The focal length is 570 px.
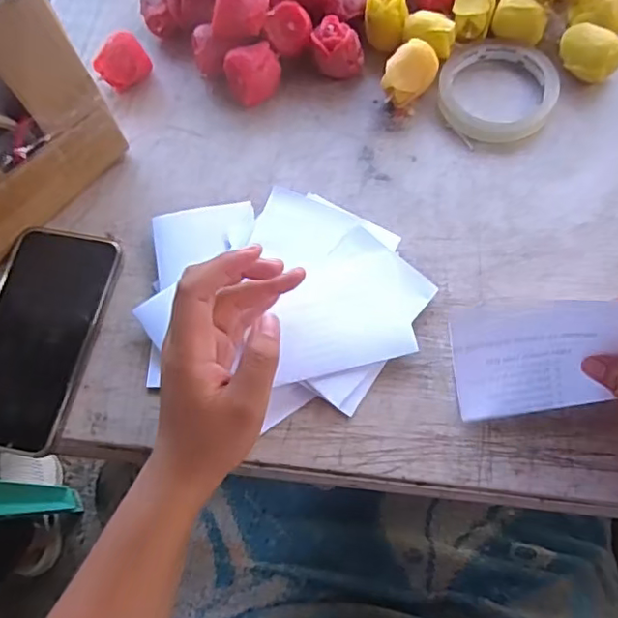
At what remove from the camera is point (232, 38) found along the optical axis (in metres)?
0.462

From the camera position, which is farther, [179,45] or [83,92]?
[179,45]

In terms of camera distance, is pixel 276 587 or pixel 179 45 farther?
pixel 179 45

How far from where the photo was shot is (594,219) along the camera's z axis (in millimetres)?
409

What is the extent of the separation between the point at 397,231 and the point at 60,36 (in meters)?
0.249

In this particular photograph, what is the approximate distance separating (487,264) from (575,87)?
0.581 feet

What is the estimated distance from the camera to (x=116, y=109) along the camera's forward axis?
1.608ft

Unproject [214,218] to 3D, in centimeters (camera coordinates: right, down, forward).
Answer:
(-6.7, -6.4, 42.9)

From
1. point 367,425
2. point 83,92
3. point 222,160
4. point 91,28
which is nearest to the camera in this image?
point 367,425

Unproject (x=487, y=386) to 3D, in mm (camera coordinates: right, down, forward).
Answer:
(113, 49, 351)

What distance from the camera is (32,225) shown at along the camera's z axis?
1.465ft

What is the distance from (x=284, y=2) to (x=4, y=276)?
0.966ft

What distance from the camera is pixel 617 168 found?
0.427 m

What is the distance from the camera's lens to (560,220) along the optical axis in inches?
16.19

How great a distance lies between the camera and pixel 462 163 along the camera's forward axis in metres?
0.439

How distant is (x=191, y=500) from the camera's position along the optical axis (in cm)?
32.4

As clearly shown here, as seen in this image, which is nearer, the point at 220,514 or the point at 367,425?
the point at 367,425

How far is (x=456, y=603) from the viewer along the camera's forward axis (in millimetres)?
459

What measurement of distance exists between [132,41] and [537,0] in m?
0.324

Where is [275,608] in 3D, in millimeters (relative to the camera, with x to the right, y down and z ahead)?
(-26, 230, 427)

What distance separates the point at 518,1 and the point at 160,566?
1.574ft

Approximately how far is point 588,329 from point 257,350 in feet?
0.634

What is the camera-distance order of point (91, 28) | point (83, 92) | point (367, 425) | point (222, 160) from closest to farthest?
point (367, 425), point (83, 92), point (222, 160), point (91, 28)
